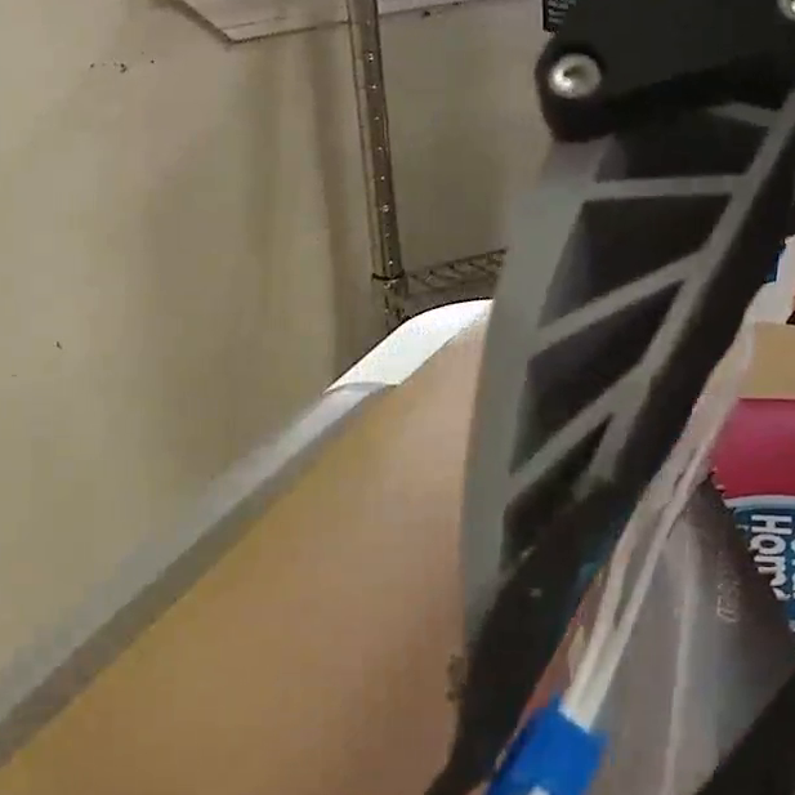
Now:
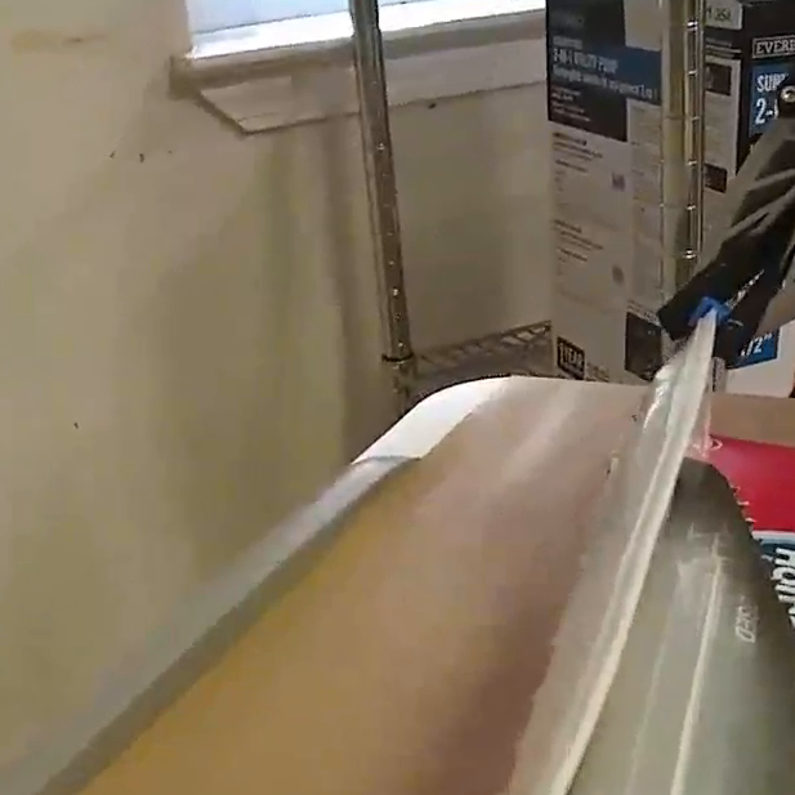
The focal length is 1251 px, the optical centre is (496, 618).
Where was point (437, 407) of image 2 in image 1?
[416, 332]
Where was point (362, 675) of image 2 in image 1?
[327, 618]
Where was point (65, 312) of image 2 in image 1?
[44, 229]
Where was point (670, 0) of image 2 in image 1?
out of view
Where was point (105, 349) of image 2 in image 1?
[86, 268]
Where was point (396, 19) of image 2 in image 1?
out of view
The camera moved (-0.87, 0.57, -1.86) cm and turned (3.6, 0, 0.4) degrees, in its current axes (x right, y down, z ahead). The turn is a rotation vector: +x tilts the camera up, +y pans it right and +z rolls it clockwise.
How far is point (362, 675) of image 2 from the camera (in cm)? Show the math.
Match in image 1: (327, 618)
Lens distortion: small
Corrected for the turn = (327, 618) rotated by (-3.6, 0, -0.4) degrees = (327, 698)
Shift in x = 327 - 362 = -35 px
Pixels from centre = 327 - 496 = -169 px
Depth = (focal length · move right - pixels from centre · move ahead) / shift = (1251 · (-0.87) - (-169) · (-1.86)) / (-35) = (-1088.37 - 314.34) / (-35) = -1402.71 / (-35) = 40.1 cm
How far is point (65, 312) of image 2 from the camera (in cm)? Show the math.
Match in image 1: (44, 229)
Lens distortion: too large to triangulate
Estimated depth ≈ 106.2 cm
